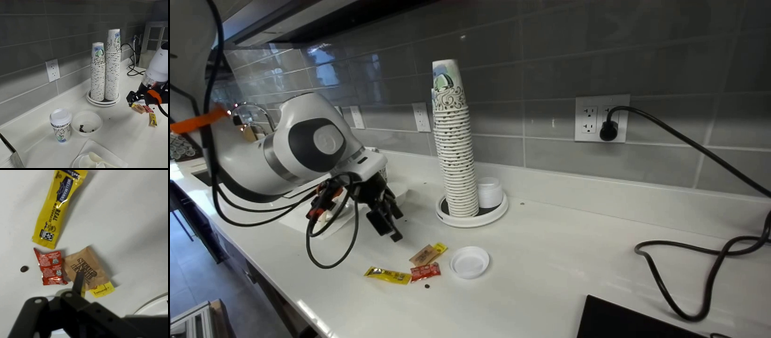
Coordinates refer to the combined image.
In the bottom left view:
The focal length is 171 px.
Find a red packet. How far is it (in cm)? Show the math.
Position in the image: (52, 270)
Opposite edges: (40, 268), (61, 263)
Size in pixels = sqrt((61 - 40)**2 + (268 - 263)**2) = 22 px
True size ~ 3.0 cm
Distance from the camera = focal length * true size / size in pixels = 171 * 3.0 / 22 = 23.3 cm
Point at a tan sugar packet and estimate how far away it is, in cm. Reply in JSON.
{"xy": [84, 265], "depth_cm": 22.9}
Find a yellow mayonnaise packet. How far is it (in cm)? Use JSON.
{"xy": [54, 208], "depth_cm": 18.2}
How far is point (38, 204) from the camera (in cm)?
18.6
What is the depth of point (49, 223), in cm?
19.4
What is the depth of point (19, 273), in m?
0.247
